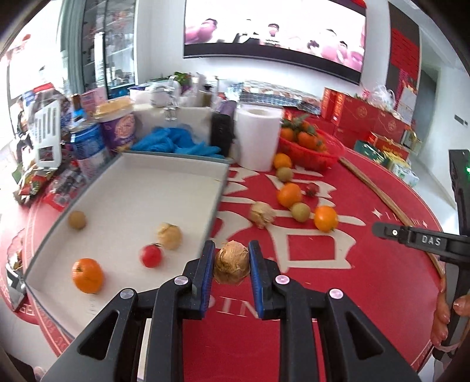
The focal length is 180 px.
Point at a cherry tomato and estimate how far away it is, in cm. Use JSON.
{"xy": [150, 254], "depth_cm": 16.0}
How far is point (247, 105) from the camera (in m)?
1.40
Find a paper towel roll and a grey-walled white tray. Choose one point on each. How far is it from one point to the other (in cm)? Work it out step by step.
Paper towel roll: pixel (258, 124), depth ≈ 26.3 cm
Grey-walled white tray: pixel (142, 190), depth ≈ 25.9 cm
Difference in the image plane ≈ 20.8 cm
Depth difference = 26.3 - 25.9 = 0.4 cm
Distance = √(difference in the image plane² + depth difference²) = √(20.8² + 0.4²) = 20.8 cm
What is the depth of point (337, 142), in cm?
35.3
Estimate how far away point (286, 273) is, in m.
0.18
